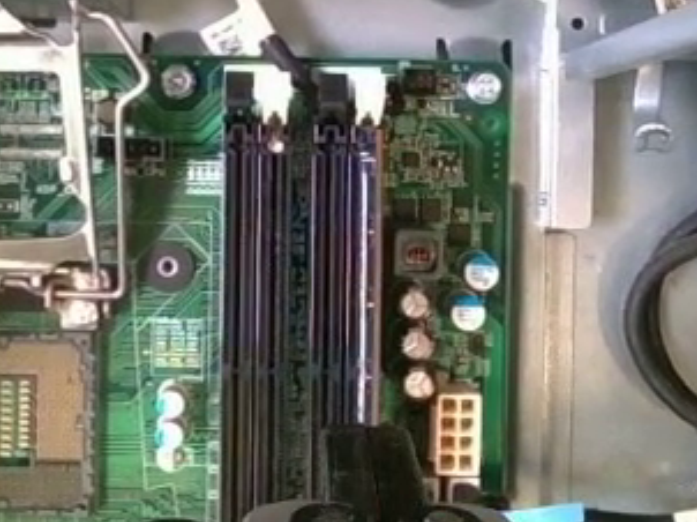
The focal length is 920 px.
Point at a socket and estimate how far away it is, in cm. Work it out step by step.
Location: (1, 416)
Edge pixels: (5, 338), (5, 509)
Apparent size = 509 - 338 = 171 px
True size ≈ 4.0 cm
Distance from the camera = focal length * true size / apparent size = 920 * 4.0 / 171 = 21.5 cm
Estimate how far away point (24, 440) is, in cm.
21.4
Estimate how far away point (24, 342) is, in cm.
21.1
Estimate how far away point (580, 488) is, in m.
0.233
